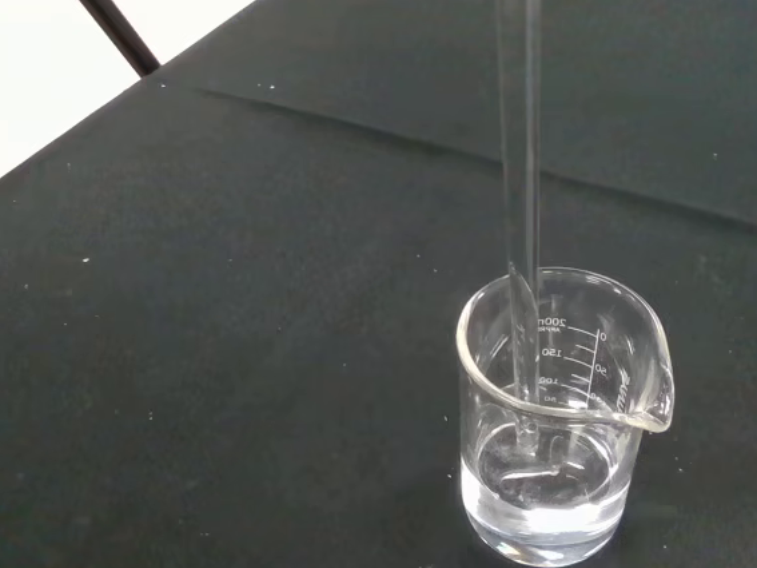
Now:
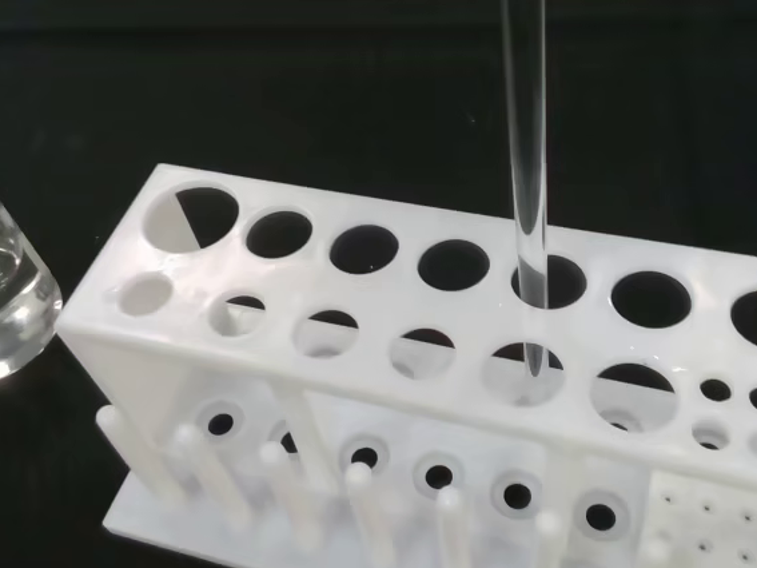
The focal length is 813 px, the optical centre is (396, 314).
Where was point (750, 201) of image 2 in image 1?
out of view
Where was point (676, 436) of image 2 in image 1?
out of view
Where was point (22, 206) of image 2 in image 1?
hidden
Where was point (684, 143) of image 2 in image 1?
out of view
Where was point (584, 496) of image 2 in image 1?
out of view
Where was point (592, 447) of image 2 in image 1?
out of view
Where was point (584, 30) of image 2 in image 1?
out of view
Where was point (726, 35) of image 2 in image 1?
out of view
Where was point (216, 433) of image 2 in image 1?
out of view
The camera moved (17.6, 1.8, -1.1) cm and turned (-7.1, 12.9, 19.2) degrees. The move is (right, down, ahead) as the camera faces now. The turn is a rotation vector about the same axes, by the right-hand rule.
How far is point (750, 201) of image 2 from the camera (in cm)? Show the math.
In image 1: out of view, so can't triangulate
Depth ≈ 36.3 cm
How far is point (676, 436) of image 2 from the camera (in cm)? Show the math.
In image 1: out of view, so can't triangulate
Depth ≈ 20.2 cm
